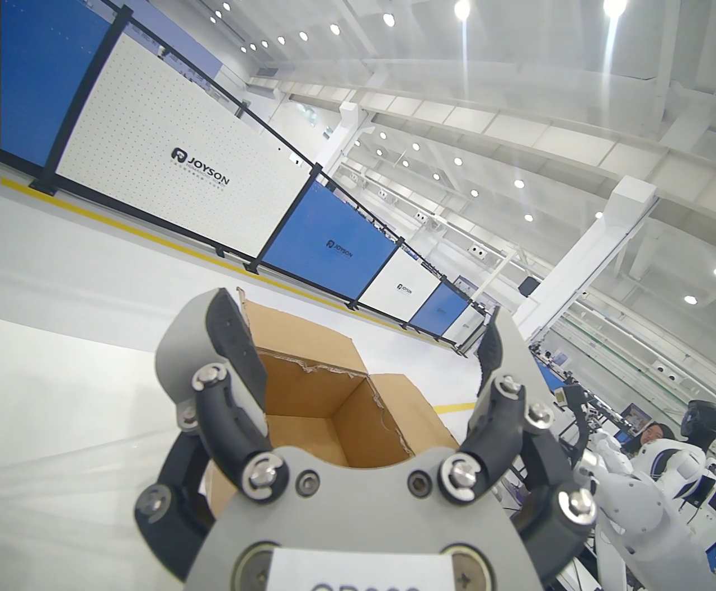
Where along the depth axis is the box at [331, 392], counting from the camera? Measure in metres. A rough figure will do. 0.6 m
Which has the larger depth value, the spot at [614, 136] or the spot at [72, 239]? The spot at [614, 136]
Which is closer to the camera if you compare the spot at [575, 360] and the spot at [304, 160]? The spot at [304, 160]
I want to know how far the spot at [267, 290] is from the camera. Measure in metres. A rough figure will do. 2.5 m
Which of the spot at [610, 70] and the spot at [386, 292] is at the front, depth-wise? The spot at [386, 292]
